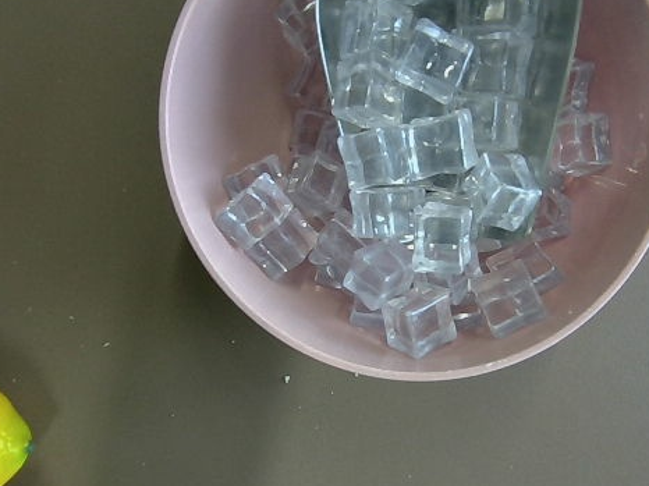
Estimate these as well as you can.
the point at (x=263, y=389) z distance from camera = 34.9 centimetres.
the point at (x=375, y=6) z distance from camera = 26.1 centimetres.
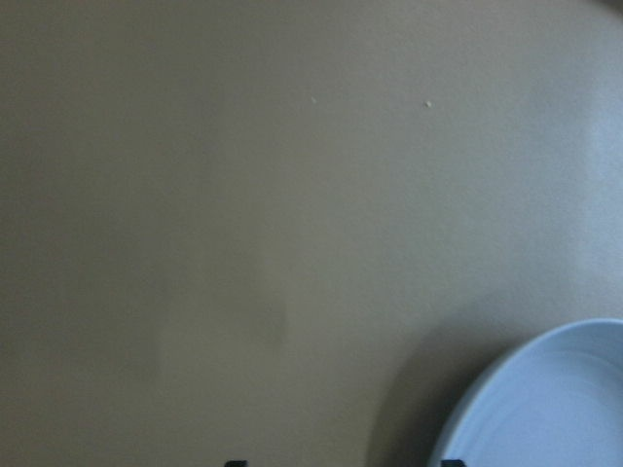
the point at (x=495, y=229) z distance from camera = 26.1 centimetres.
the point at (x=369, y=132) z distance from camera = 23.8 centimetres.
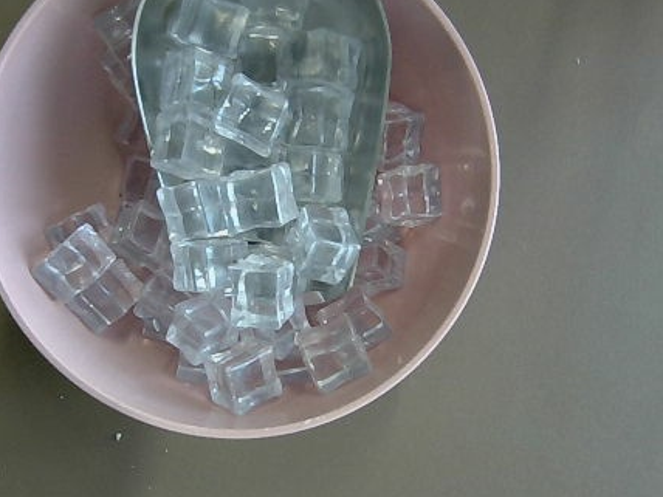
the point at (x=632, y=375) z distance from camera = 38.4 centimetres.
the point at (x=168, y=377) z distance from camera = 30.9 centimetres.
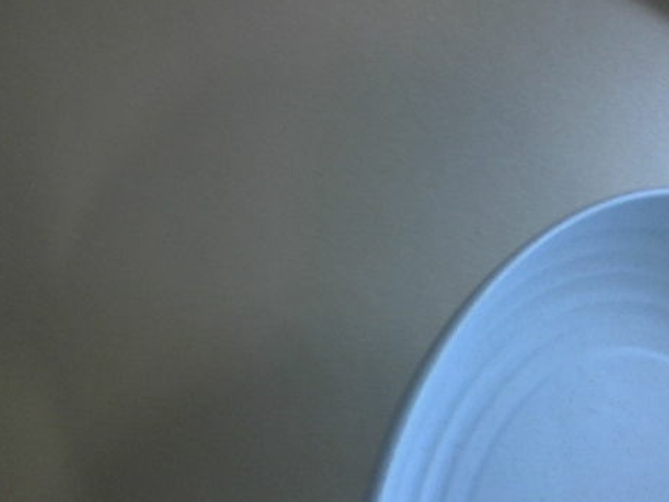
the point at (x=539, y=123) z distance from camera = 29.4 centimetres.
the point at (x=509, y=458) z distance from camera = 18.8 centimetres.
